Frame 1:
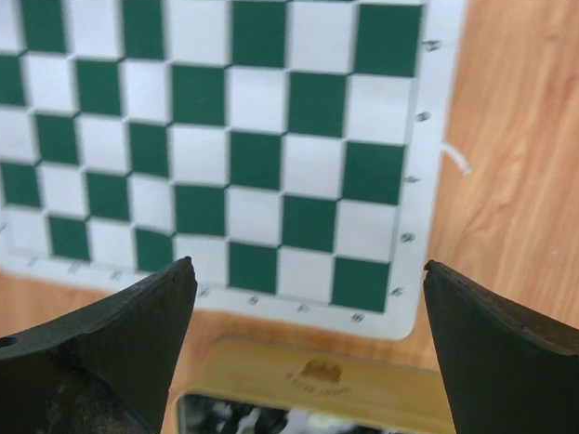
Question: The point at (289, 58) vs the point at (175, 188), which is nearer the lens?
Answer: the point at (289, 58)

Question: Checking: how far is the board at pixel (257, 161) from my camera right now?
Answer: roughly 25.7 centimeters

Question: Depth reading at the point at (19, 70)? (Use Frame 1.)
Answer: roughly 28.3 centimeters

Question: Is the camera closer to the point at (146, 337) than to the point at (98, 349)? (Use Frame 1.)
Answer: no

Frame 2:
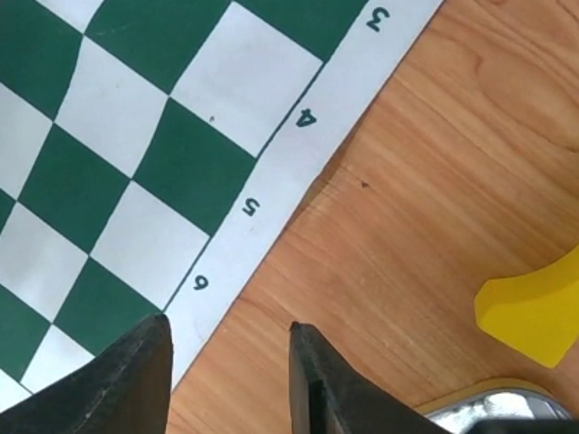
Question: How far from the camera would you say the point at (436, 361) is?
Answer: roughly 21.4 centimeters

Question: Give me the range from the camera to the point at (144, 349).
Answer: roughly 11.4 centimeters

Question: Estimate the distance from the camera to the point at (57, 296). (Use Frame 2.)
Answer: roughly 24.5 centimeters

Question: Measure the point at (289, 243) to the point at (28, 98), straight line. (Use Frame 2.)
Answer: roughly 11.2 centimeters

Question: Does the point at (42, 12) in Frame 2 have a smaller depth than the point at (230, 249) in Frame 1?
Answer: yes

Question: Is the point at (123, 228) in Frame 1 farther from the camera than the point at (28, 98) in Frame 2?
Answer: yes

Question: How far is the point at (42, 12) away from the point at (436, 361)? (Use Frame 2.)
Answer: roughly 18.5 centimeters

